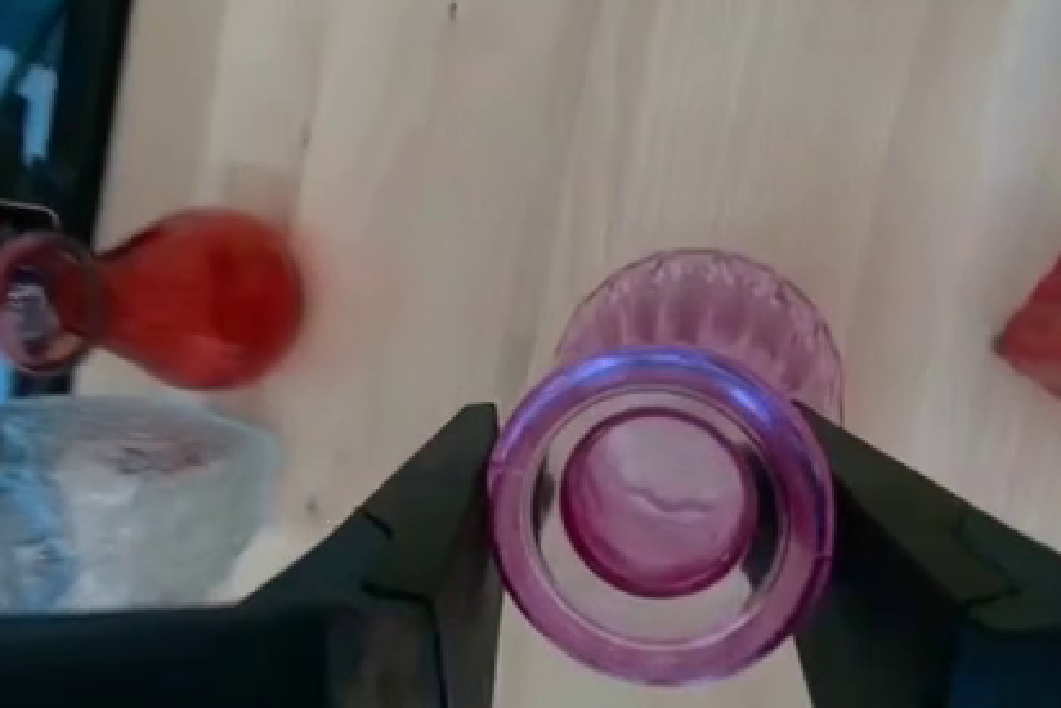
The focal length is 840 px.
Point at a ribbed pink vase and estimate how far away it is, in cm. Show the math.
Position in the image: (660, 469)
Edges: (496, 455), (827, 476)
Apparent size = √((827 - 496)² + (476 - 455)²) = 332 px
Actual size ≈ 3.2 cm
Distance from the camera = focal length × actual size / apparent size = 840 × 3.2 / 332 = 8.1 cm
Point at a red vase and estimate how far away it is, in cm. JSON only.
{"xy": [186, 299], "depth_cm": 28.2}
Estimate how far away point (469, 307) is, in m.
0.308
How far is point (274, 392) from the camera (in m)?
0.332
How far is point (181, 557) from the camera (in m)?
0.273
